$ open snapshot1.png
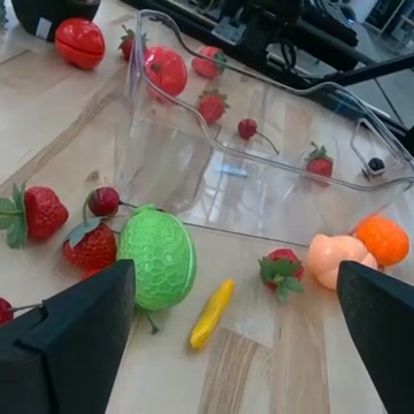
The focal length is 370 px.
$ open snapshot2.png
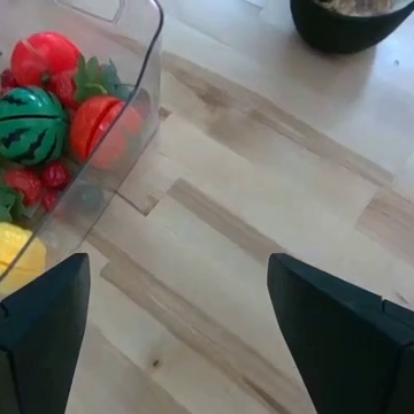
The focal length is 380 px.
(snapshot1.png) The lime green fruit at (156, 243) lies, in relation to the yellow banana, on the left side of it in the image.
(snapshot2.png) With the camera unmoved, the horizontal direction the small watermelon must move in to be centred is right.
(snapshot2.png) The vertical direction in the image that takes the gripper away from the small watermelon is down.
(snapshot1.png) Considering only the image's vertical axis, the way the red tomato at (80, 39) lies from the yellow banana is up.
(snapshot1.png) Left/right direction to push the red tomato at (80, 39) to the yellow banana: right.
